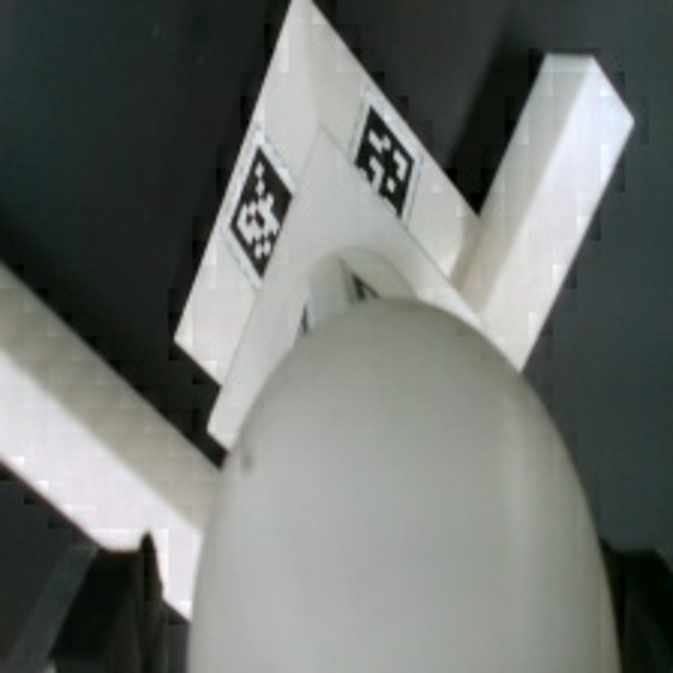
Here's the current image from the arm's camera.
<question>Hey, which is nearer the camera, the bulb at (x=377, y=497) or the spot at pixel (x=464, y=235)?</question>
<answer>The bulb at (x=377, y=497).</answer>
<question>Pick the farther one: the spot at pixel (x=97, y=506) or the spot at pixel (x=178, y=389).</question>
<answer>The spot at pixel (x=178, y=389).</answer>
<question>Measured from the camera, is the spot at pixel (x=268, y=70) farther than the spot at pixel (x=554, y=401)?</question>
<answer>Nope.</answer>
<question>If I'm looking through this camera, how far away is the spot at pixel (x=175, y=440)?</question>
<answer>Approx. 191 millimeters.</answer>
